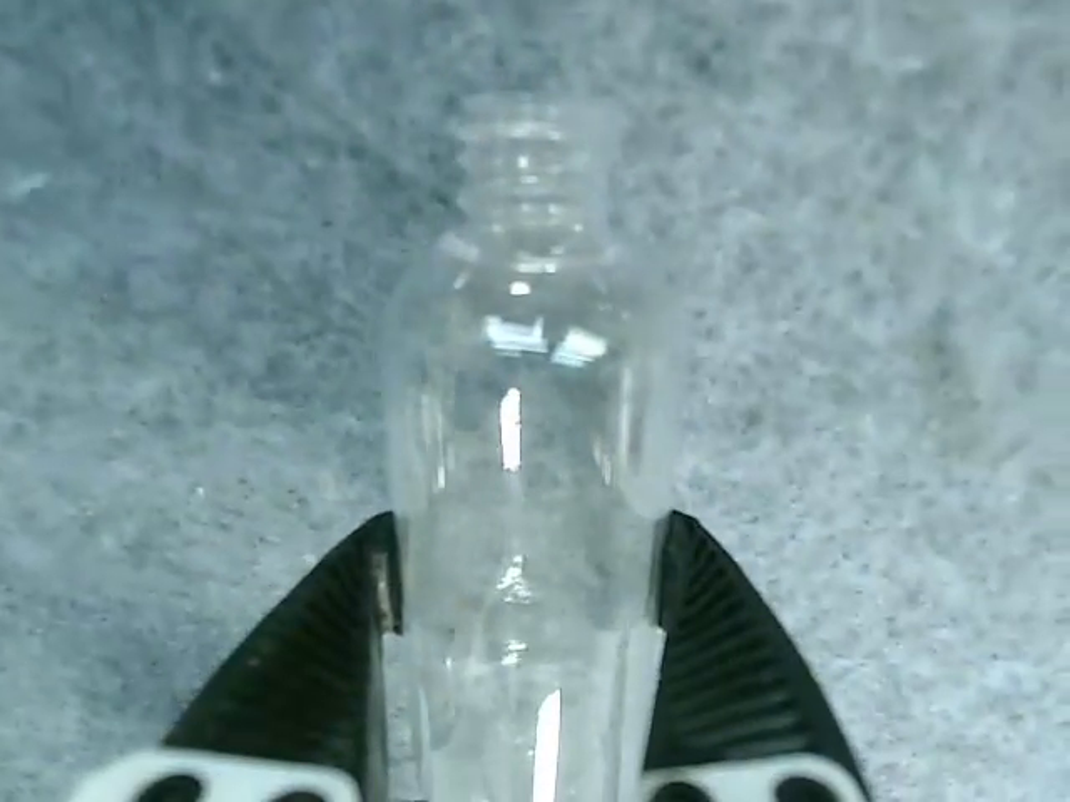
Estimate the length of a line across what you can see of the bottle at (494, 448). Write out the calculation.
True span: about 4.8 cm
Edge pixels: (388, 448), (672, 448)
Span in the image = 672 - 388 = 284 px
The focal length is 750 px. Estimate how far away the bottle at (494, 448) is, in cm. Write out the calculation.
Distance = focal length * true span / span in the image = 750 * 4.8 / 284 = 12.7 cm
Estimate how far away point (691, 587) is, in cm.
10.6
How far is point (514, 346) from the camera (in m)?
0.12
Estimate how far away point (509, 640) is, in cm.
13.7
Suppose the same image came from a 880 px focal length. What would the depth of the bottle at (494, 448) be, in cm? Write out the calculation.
Distance = focal length * true span / span in the image = 880 * 4.8 / 284 = 14.9 cm
